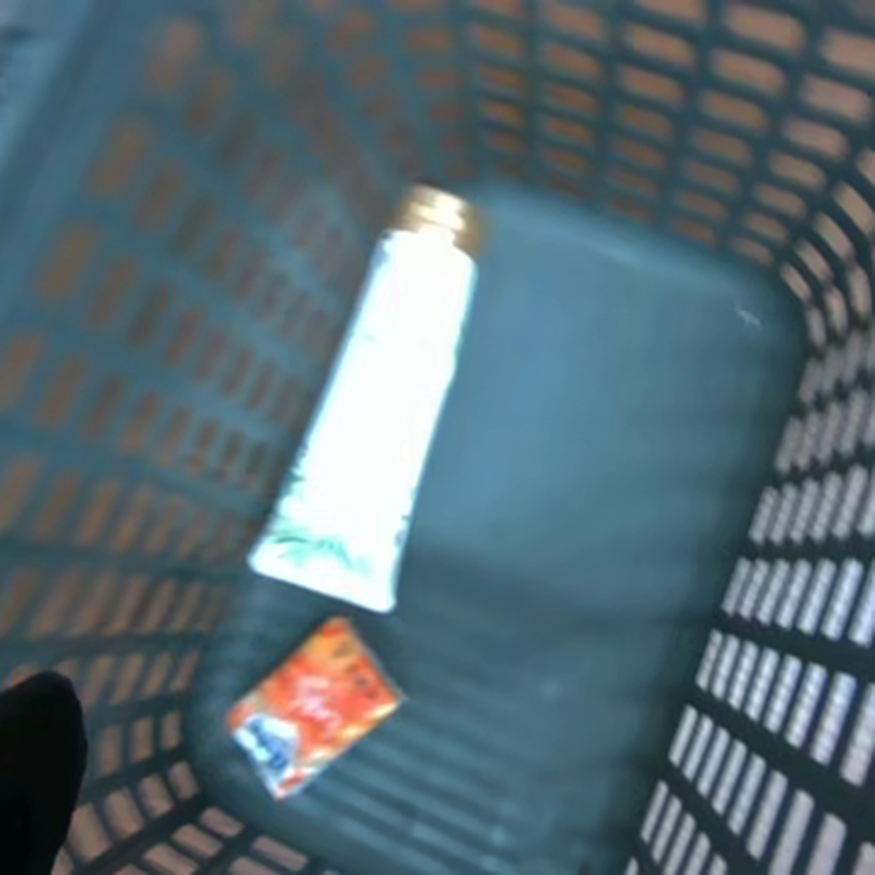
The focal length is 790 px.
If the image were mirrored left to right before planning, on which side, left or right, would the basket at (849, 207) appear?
left
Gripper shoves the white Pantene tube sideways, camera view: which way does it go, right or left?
left
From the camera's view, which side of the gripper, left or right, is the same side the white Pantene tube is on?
left
